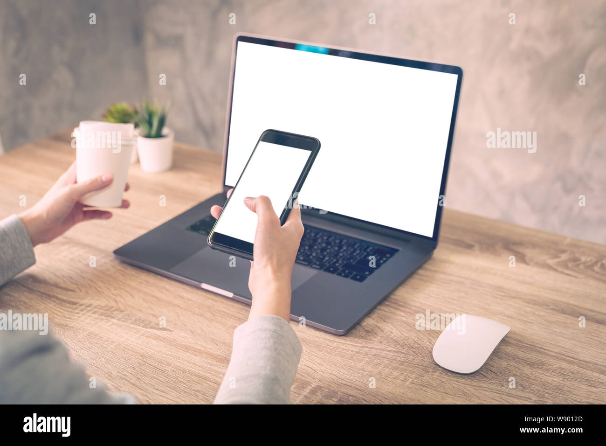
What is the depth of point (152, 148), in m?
1.322
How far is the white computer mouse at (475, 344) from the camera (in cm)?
75.8
